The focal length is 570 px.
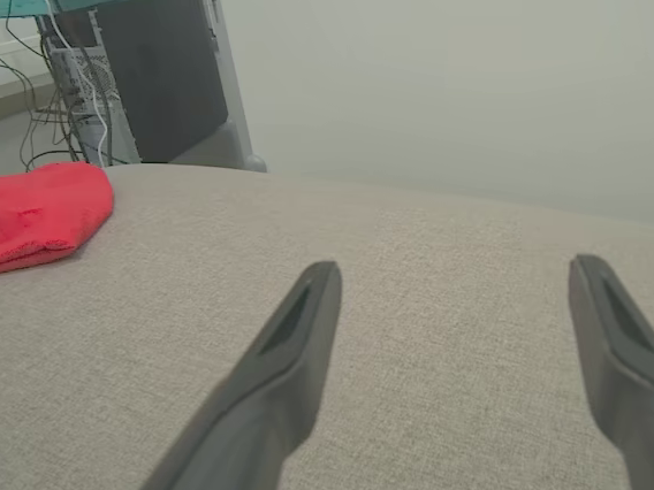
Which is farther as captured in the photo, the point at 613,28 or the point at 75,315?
the point at 613,28

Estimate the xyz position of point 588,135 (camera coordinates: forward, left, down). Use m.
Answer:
(0.705, -0.346, -0.148)

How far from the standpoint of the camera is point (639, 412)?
0.071m

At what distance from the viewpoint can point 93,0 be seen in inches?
58.55

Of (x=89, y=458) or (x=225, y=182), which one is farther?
(x=225, y=182)

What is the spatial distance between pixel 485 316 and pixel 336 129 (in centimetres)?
65.0

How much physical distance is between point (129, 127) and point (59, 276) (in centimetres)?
129.9

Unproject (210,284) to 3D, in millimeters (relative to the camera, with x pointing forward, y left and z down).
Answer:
(422, 80, 27)

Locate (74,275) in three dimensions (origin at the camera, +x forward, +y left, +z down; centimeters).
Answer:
(46.4, 18.3, 2.2)

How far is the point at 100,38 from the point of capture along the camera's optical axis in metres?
1.533

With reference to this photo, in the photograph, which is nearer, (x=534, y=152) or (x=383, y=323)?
(x=383, y=323)

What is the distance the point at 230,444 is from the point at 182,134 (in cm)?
192.0

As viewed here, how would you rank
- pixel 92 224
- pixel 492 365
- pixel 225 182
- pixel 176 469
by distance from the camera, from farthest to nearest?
pixel 225 182 → pixel 92 224 → pixel 492 365 → pixel 176 469

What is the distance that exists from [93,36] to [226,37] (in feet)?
2.354

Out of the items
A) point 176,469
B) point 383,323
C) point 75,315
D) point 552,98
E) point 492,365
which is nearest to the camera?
point 176,469

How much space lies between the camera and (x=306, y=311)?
0.319 feet

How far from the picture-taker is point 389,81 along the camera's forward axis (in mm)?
839

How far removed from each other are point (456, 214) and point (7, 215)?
1.169 feet

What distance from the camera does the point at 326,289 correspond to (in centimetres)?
10.3

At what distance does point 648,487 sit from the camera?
0.214 feet

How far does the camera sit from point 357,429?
28.1 centimetres

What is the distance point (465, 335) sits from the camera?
1.067 ft

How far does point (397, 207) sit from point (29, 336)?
28.3 centimetres
